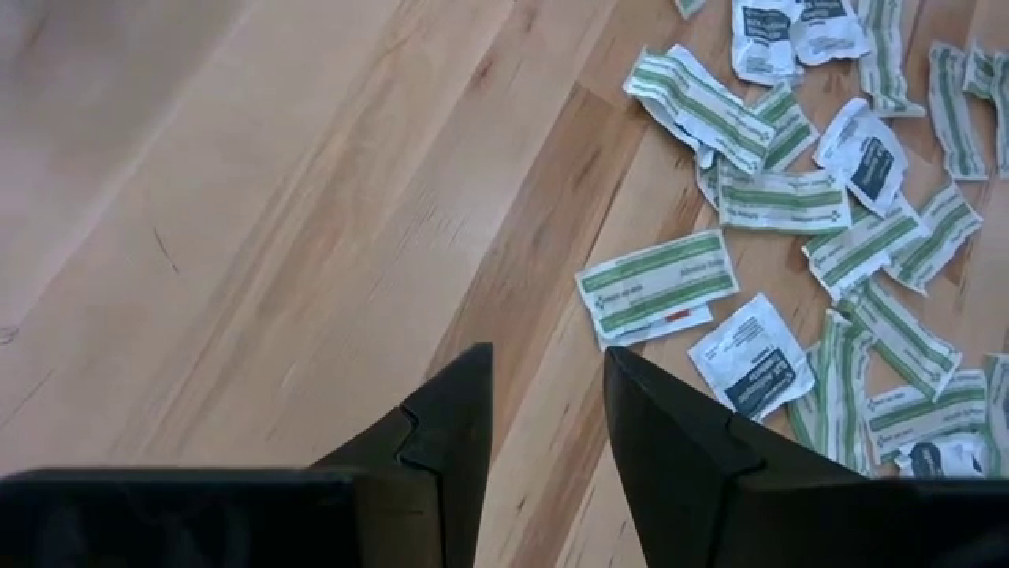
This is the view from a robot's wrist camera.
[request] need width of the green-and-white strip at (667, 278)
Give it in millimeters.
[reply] The estimated width of the green-and-white strip at (667, 278) is 34 mm.
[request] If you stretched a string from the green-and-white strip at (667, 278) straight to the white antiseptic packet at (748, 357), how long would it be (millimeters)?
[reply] The vector from the green-and-white strip at (667, 278) to the white antiseptic packet at (748, 357) has a length of 58 mm.
